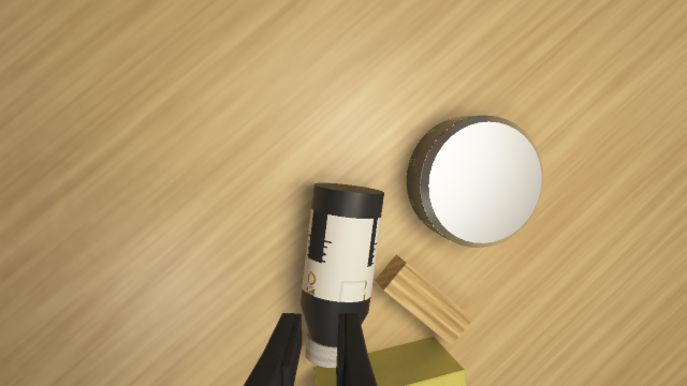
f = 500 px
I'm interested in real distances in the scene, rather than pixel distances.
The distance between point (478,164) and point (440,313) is 10.3 cm.
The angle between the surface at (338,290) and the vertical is 80 deg.
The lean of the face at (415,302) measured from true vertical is 90 deg.
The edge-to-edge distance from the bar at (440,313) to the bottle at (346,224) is 0.9 cm.
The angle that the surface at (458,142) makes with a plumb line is 90 deg.
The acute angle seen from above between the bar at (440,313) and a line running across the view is 41 deg.
